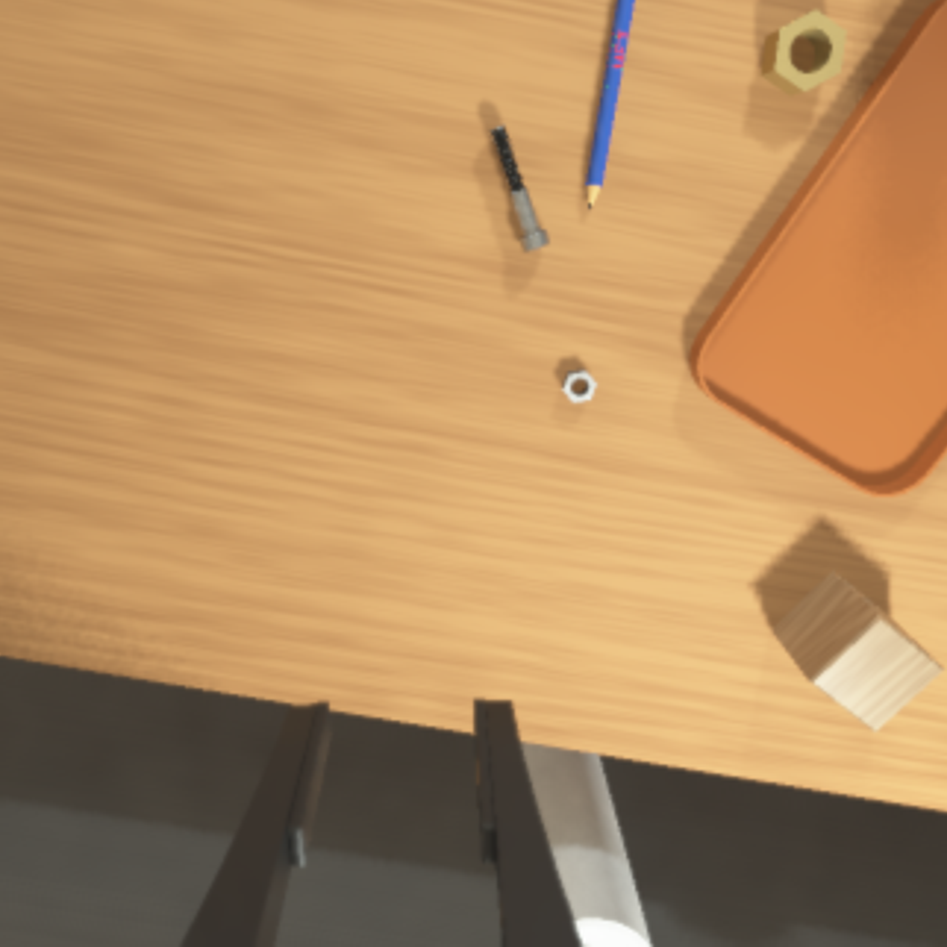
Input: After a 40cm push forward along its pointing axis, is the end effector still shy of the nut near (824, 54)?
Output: no
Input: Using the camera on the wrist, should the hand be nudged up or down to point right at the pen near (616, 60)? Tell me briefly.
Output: I'd say up.
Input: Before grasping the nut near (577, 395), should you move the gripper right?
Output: yes
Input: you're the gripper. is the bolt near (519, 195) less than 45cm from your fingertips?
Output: yes
